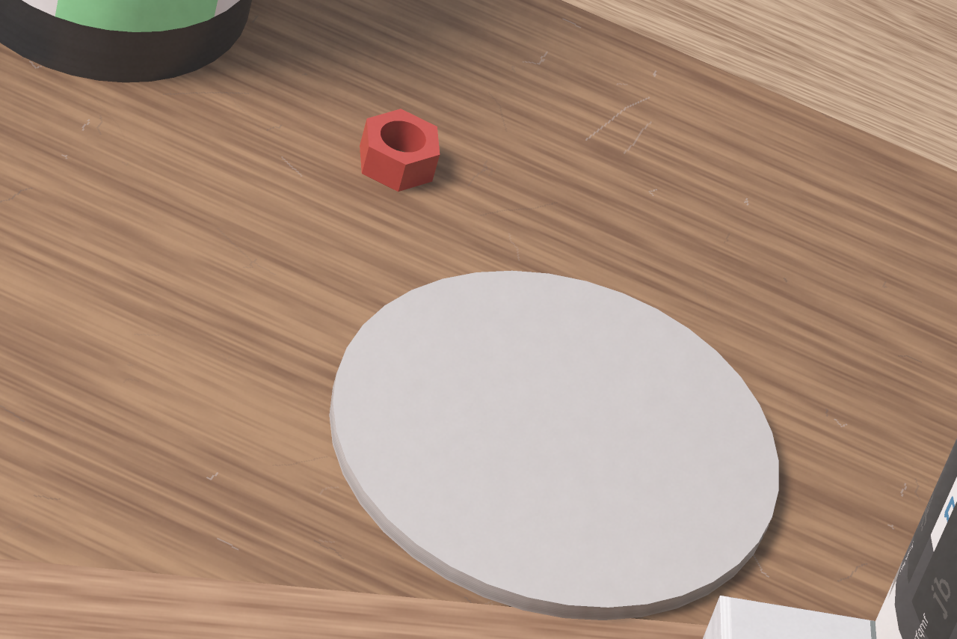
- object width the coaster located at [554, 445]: 9.5 cm
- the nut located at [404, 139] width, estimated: 1.8 cm
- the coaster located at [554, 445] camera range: 76.0 cm
